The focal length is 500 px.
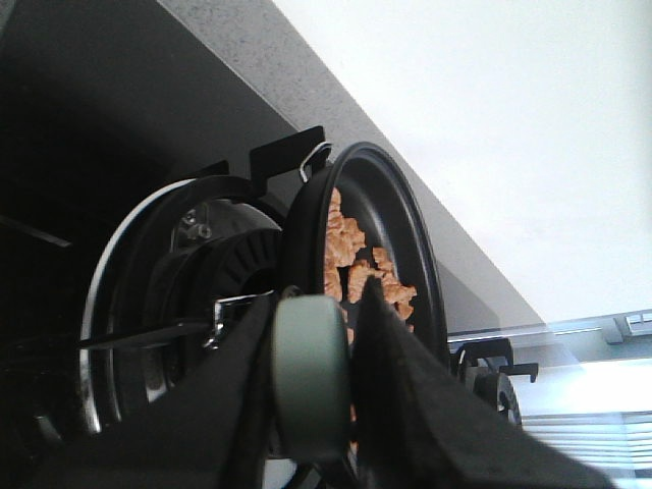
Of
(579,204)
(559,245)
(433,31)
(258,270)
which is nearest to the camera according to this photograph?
(258,270)

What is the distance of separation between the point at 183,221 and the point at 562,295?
95.6cm

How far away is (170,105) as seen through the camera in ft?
0.926

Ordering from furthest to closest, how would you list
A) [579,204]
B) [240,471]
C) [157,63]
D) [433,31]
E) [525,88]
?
[579,204] > [525,88] > [433,31] > [157,63] > [240,471]

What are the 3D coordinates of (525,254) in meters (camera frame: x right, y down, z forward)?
(0.330, 0.054, 0.835)

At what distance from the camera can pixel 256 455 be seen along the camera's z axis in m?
0.080

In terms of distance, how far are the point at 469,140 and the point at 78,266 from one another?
0.450m

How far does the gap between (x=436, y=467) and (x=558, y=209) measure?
2.318ft

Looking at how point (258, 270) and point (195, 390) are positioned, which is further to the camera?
point (258, 270)

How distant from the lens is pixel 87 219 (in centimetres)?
21.9

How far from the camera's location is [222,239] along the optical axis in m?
0.246

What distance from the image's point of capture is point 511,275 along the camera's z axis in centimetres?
92.8

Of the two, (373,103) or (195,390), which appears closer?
(195,390)

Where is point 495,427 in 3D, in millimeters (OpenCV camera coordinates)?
(23, 28, 69)

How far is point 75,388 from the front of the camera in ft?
0.637

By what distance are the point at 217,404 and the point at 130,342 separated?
5.34 inches

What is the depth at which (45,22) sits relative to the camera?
0.225 m

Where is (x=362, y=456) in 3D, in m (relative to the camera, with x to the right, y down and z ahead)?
(0.007, 0.047, 0.101)

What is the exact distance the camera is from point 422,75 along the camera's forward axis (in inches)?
18.58

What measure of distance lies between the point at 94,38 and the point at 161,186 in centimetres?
7.8

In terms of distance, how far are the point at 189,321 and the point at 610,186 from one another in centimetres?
61.8

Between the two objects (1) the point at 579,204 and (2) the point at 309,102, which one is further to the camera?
(1) the point at 579,204

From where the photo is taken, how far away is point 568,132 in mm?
542
